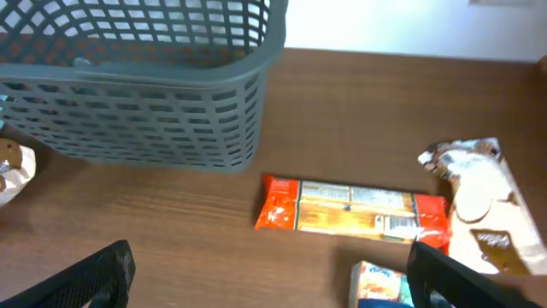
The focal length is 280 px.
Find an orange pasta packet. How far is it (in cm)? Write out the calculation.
Position in the image: (312, 206)
Edge pixels: (265, 202), (447, 221)
Span in the image = √((447 − 265)² + (221 − 202)²) = 183 px
Actual span ≈ 28.0 cm
Distance from the camera = focal length × actual span ÷ span in the image = 280 × 28.0 ÷ 183 = 42.8 cm
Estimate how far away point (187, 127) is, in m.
0.332
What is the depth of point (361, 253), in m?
0.429
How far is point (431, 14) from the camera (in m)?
0.559
